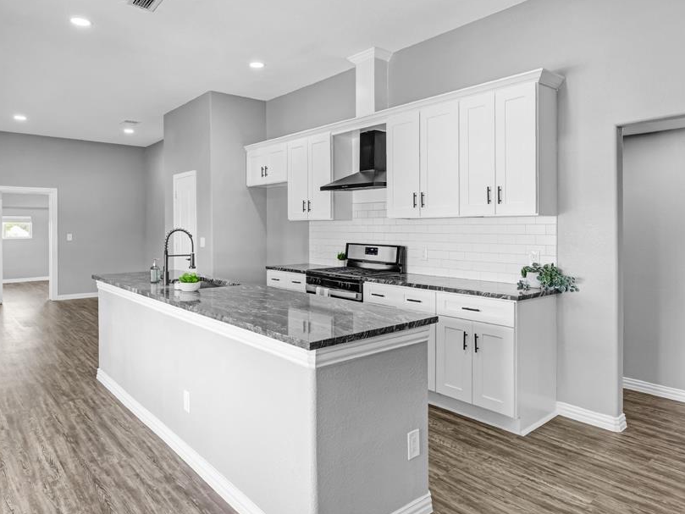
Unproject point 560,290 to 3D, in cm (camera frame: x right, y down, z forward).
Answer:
(151, 23, 341)

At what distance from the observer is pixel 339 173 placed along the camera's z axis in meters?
4.79

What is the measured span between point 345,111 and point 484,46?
66.2 inches

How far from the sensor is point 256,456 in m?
2.20

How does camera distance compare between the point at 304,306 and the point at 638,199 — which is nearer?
the point at 304,306

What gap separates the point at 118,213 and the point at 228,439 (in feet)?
26.3

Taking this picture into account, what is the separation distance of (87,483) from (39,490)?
23cm

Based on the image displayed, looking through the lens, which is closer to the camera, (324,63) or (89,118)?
(324,63)

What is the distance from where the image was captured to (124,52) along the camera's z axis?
14.1ft

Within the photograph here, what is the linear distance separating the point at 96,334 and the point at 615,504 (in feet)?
18.3

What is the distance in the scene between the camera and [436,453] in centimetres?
294

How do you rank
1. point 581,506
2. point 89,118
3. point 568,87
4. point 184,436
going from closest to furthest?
point 581,506, point 184,436, point 568,87, point 89,118

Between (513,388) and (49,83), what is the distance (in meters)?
5.71

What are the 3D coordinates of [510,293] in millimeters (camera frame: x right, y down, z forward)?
(1095, 232, 3179)

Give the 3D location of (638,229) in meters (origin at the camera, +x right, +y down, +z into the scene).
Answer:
(2.40, -0.23, 3.99)

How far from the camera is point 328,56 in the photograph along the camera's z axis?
4.57 meters

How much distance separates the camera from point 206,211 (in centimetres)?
565

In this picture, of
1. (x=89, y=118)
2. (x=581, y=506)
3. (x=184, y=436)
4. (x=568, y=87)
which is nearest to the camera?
(x=581, y=506)

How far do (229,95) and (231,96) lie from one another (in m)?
0.03

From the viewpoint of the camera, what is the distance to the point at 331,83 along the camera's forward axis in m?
5.19

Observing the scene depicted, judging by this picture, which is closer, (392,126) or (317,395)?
(317,395)

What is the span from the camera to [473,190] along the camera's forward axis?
356 cm

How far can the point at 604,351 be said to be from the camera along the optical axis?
332cm
